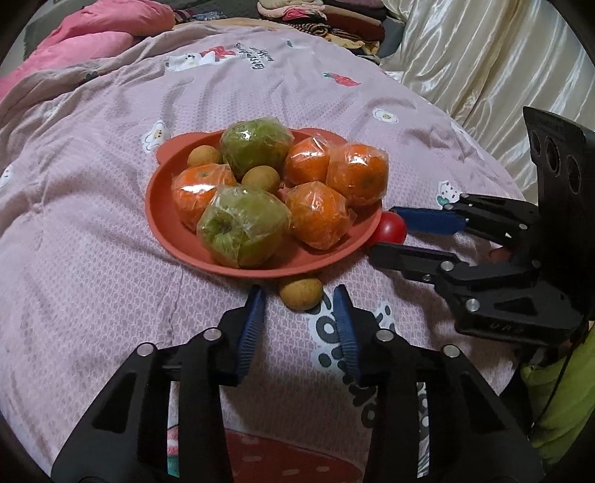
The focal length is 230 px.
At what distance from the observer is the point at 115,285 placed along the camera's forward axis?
0.308 feet

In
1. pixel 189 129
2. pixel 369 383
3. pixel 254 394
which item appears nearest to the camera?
pixel 369 383

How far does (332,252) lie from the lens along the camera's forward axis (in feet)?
0.440

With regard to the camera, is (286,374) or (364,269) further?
(364,269)

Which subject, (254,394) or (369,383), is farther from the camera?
(254,394)

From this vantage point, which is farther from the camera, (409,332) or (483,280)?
(409,332)

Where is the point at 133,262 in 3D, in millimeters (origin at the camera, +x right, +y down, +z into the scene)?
(-92, 14, 105)

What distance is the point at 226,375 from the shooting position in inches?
2.45

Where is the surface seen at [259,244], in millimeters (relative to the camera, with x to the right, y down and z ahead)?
(-17, 3, 101)

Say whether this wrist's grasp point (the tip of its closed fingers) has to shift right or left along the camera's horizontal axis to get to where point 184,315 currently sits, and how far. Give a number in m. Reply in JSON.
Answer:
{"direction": "left", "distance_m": 0.056}

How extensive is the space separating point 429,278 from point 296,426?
0.105 m

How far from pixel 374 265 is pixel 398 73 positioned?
1464 mm

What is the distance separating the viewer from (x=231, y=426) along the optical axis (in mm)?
78

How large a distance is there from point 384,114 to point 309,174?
0.185 meters

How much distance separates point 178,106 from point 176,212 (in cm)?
13.9

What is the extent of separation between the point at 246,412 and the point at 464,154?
0.422 m

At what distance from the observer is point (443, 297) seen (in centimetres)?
9.8

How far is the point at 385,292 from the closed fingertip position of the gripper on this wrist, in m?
0.055

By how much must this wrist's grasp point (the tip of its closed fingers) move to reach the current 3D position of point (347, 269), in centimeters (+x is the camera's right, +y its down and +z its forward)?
(3.1, -1.6, 0.7)

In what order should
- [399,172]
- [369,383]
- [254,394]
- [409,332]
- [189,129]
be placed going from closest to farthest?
[369,383], [254,394], [409,332], [189,129], [399,172]

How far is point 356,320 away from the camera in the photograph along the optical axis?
3.47 inches

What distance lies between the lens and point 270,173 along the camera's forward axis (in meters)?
0.145

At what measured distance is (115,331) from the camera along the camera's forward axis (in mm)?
81

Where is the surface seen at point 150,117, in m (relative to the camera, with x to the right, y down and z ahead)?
(-0.139, -0.113, 0.162)

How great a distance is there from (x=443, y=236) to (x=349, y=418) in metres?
0.154

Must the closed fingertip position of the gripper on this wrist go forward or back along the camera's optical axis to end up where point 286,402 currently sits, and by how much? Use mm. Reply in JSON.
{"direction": "back", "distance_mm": 40}

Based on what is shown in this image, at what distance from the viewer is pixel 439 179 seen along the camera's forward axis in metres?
0.202
